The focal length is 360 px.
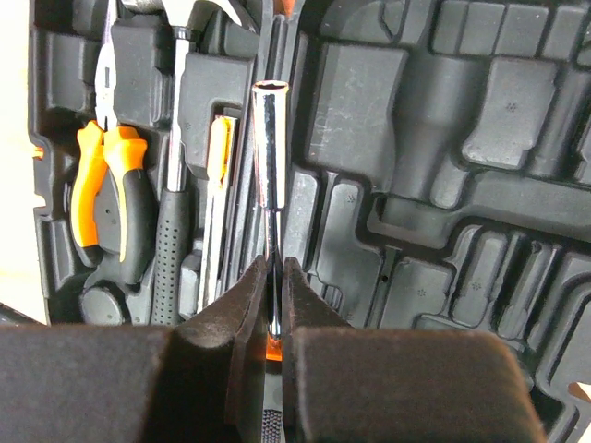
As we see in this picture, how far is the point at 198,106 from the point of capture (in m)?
0.173

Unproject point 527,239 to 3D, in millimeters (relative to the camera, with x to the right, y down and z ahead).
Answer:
(92, 8, 140)

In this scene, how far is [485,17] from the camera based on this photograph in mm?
141

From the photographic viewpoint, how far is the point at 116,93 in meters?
0.189

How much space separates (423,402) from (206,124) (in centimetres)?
16.4

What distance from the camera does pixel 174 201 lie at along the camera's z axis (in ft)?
0.645

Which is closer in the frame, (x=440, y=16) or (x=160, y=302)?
(x=440, y=16)

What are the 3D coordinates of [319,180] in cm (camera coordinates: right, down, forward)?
(1.2, -1.7, 16.2)

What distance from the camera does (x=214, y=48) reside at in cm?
18.1

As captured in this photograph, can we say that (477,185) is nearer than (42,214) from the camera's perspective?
Yes

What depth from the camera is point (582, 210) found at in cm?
14.3

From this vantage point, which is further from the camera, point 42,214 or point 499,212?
point 42,214

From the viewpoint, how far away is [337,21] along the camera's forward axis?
0.158 m

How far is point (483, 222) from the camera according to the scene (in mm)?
149

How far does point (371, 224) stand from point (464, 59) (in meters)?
0.080

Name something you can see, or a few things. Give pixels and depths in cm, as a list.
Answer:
- slim screwdriver (267, 166): 10.0 cm

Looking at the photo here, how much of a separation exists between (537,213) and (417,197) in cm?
4.8

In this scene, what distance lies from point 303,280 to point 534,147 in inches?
3.87
